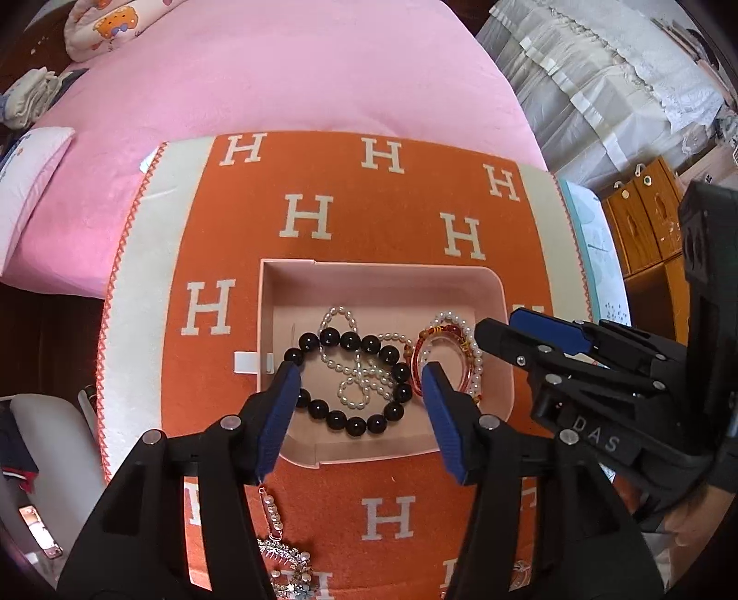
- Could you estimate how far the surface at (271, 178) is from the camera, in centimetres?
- Somewhere near 25.1 cm.
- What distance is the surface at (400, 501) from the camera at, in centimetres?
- It's about 18.4 cm away.
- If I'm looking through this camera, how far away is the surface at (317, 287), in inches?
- That's 8.1 in.
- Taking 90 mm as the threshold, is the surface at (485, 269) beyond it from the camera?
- Yes
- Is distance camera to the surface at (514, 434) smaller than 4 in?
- Yes
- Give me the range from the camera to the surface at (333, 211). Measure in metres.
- 0.249 m, roughly.
